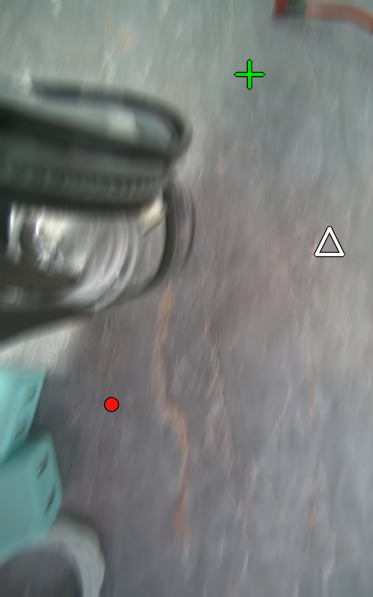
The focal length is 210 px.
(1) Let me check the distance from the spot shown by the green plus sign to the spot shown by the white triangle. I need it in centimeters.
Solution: 18.1
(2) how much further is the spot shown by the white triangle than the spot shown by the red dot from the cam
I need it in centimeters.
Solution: 5.1
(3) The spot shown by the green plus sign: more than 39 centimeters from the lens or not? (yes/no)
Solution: No.
